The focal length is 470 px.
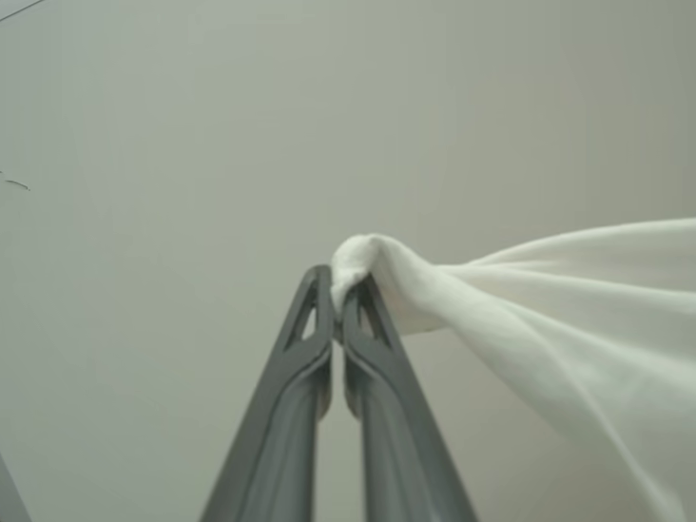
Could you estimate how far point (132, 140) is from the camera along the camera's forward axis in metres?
0.416

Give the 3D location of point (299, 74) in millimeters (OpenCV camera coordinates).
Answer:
(-43, -164, 399)

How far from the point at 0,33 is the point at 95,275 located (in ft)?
0.798

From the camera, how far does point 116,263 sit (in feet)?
1.393

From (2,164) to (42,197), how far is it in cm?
5.2

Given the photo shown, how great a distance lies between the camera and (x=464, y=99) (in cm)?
41.1

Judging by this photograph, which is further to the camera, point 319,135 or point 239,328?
point 239,328

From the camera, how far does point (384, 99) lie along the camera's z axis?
405mm

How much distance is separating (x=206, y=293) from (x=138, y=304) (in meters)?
0.067

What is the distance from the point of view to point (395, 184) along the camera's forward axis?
16.59 inches

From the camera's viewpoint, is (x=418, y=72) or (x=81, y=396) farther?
(x=81, y=396)

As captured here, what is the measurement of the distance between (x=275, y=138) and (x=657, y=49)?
351 mm

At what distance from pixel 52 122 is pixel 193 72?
0.146 metres

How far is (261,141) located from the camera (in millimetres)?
403

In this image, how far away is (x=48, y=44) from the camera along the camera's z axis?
40.0 centimetres

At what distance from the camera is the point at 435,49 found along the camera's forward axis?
405 mm

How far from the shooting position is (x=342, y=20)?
39.9 cm

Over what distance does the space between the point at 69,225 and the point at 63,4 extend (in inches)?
8.06

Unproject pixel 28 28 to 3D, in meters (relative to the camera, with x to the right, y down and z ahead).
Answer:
(-0.297, -0.217, 0.398)

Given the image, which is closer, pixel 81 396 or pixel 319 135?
pixel 319 135

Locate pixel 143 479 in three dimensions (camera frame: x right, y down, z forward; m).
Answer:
(-0.209, 0.223, 0.461)
